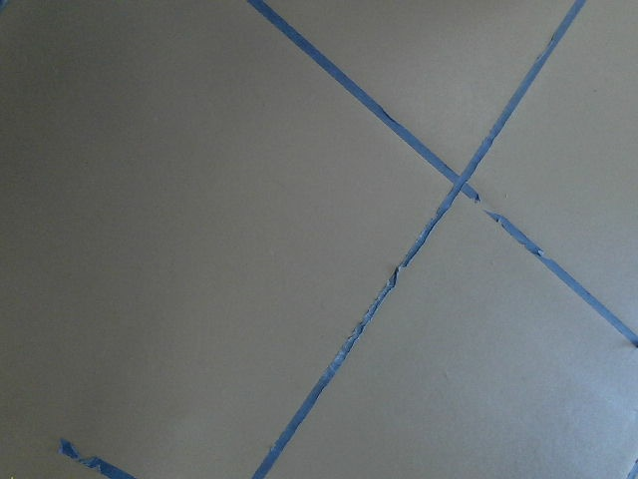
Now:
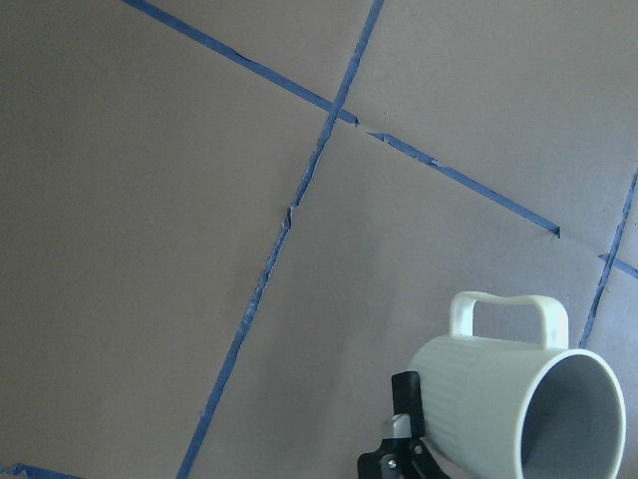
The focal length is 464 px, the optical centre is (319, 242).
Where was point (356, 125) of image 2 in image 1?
[476, 201]
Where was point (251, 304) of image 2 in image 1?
[341, 353]
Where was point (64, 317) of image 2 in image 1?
[171, 327]
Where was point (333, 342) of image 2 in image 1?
[407, 407]
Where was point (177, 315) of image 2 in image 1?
[272, 348]
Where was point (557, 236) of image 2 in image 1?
[637, 349]
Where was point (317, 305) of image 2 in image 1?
[400, 367]
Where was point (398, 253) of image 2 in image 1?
[486, 334]
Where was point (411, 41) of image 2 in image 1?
[543, 132]
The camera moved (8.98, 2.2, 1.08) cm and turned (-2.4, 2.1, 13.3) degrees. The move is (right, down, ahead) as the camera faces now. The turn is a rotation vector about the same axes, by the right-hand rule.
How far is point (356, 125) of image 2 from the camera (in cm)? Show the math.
In image 1: (476, 201)
Lens distortion: small
Without the rotation = (476, 201) rotated by (2.4, -2.1, -13.3) degrees = (443, 149)
Disparity in x = 443 - 356 = 87 px
Pixels from centre = 443 - 319 = 124 px
Depth = (focal length * move right - pixels from centre * move ahead) / disparity = (464 * 8.98 - 124 * 1.08) / 87 = (4166.72 - 133.92) / 87 = 4032.8 / 87 = 46.4 cm
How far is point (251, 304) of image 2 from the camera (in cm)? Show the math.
In image 1: (341, 353)
Lens distortion: small
Without the rotation = (341, 353) rotated by (2.4, -2.1, -13.3) degrees = (346, 327)
Disparity in x = 346 - 251 = 95 px
Pixels from centre = 346 - 319 = 27 px
Depth = (focal length * move right - pixels from centre * move ahead) / disparity = (464 * 8.98 - 27 * 1.08) / 95 = (4166.72 - 29.16) / 95 = 4137.56 / 95 = 43.6 cm
